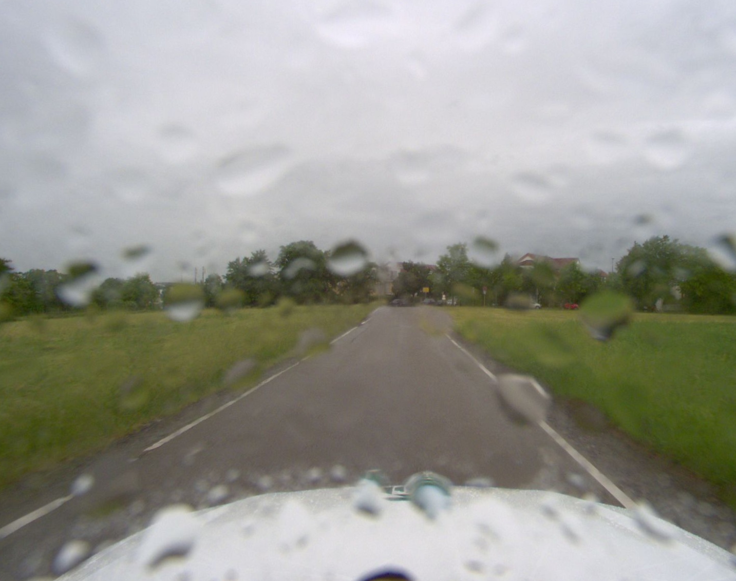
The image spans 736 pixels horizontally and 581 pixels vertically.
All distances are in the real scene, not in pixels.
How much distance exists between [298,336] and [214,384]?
23.9 feet

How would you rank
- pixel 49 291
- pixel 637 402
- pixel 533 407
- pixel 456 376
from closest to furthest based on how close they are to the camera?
pixel 637 402, pixel 533 407, pixel 456 376, pixel 49 291

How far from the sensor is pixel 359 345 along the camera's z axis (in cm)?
1663

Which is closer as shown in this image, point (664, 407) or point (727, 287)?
point (664, 407)

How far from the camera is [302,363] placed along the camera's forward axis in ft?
41.0

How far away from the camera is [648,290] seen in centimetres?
6698

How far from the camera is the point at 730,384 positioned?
20.3ft

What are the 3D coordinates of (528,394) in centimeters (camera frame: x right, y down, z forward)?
(266, 170, 802)

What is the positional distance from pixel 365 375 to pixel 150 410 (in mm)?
4142

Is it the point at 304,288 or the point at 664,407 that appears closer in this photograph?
the point at 664,407

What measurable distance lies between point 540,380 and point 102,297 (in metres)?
83.0

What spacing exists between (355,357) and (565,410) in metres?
6.74

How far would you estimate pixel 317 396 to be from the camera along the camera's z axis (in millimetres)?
7911

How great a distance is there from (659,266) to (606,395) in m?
69.3

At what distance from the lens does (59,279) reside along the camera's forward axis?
7280 cm

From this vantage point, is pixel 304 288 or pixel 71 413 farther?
pixel 304 288

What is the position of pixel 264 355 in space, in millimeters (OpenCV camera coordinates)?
(-2642, 1668, 13077)

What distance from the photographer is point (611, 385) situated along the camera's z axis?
702cm

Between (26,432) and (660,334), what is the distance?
13876 millimetres

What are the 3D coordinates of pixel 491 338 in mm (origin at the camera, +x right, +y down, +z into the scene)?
(3956, 1512, 15568)

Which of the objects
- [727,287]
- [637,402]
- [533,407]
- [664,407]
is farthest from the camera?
[727,287]

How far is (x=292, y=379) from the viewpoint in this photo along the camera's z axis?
9.75m

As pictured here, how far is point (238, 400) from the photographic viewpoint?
7855 mm
